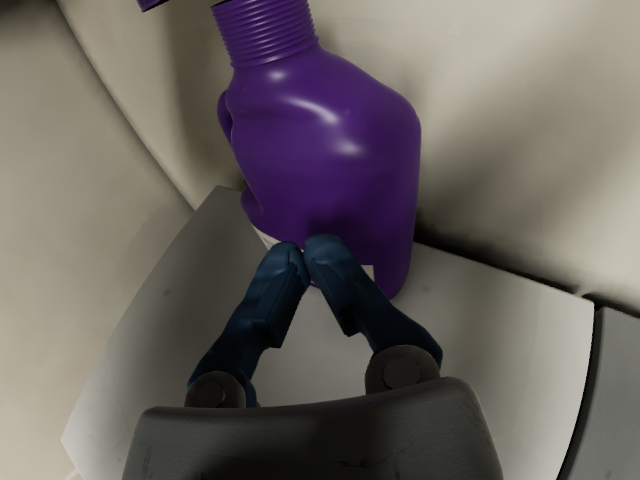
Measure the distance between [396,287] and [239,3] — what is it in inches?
10.22

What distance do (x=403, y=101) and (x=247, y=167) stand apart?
0.342 ft

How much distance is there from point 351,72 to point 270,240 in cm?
16.9

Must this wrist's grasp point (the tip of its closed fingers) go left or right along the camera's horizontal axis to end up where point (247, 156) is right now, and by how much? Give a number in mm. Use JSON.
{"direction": "left", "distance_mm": 39}

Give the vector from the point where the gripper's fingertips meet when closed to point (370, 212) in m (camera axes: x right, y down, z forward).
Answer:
(0.035, -0.024, 0.043)

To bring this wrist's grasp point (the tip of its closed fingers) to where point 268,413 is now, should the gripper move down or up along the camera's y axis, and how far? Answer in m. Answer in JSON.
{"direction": "down", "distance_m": 0.025}

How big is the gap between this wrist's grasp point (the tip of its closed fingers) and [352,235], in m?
0.072

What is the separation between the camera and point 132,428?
0.254 meters

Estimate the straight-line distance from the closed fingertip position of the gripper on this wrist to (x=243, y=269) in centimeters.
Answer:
25.4

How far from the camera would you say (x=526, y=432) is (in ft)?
0.590

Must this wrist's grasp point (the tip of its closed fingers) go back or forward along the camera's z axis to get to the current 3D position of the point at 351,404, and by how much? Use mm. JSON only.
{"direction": "back", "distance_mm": 79}

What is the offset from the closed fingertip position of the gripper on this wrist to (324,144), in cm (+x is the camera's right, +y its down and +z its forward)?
(0.8, -5.5, 1.5)

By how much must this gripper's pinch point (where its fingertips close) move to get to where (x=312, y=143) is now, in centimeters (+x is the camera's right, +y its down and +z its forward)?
(0.2, -5.7, 1.7)

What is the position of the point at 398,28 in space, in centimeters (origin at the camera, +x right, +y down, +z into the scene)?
(5.9, -15.8, 16.6)

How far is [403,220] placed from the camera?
186mm

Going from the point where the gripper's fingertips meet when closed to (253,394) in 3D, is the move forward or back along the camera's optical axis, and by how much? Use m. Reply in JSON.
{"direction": "back", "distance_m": 0.049}

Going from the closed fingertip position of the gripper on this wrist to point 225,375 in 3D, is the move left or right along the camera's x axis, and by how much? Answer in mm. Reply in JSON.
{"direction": "left", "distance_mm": 21}

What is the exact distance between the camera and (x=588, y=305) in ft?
0.737

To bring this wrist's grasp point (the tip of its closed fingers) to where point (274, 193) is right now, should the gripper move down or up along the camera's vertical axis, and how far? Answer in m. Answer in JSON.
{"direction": "up", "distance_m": 0.038}

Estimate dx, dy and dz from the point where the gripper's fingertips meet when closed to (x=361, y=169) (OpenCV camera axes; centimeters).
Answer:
(2.7, -4.3, 1.8)
